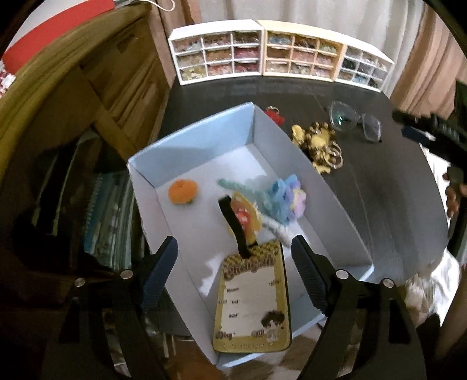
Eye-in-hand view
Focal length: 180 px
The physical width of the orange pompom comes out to 0.036 meters.
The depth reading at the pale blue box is 0.199 meters.
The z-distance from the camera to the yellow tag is 0.127 meters.
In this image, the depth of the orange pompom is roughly 0.198 meters.
